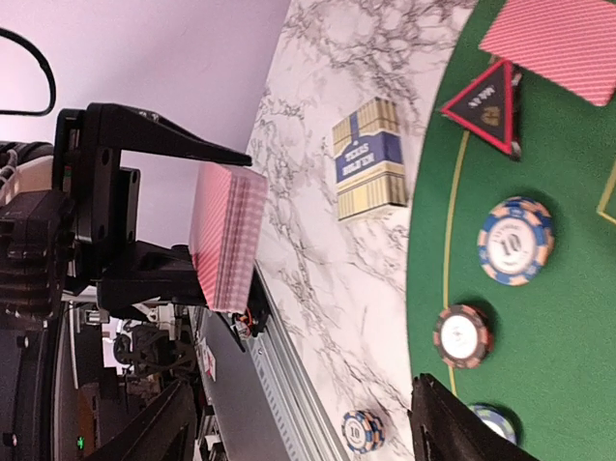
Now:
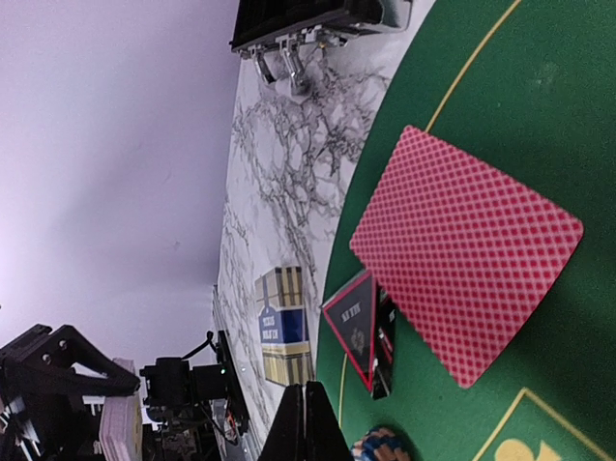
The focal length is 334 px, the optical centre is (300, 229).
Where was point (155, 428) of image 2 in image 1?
[119, 371]
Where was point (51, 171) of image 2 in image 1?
[85, 46]
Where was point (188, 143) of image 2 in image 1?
[233, 37]
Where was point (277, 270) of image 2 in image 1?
[376, 98]
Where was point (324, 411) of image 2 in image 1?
on the gripper
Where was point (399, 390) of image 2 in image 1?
[530, 154]
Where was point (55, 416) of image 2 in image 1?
[114, 216]
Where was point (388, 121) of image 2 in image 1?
out of view
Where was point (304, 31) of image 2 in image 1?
out of view
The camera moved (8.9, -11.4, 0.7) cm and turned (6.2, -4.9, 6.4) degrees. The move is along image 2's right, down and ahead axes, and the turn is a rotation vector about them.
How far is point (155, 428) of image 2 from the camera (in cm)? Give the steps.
Same point in image 1: (119, 371)
Lens distortion: too large to triangulate
Estimated depth ≈ 284.4 cm
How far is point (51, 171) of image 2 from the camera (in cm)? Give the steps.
Same point in image 1: (85, 46)
Lens distortion: too large to triangulate
Estimated depth ≈ 46.6 cm
